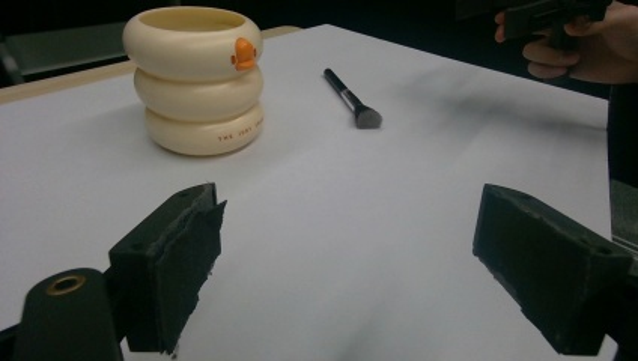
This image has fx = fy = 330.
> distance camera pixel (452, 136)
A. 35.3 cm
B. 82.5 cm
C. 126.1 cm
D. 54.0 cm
A. 35.3 cm
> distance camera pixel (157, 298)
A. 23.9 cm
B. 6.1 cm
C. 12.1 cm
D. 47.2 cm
B. 6.1 cm
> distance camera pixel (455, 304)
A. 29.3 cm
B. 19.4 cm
B. 19.4 cm
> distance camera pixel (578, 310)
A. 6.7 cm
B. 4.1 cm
A. 6.7 cm
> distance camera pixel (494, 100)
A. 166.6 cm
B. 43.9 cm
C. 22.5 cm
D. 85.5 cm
B. 43.9 cm
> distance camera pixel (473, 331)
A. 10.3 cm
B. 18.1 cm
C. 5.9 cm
B. 18.1 cm
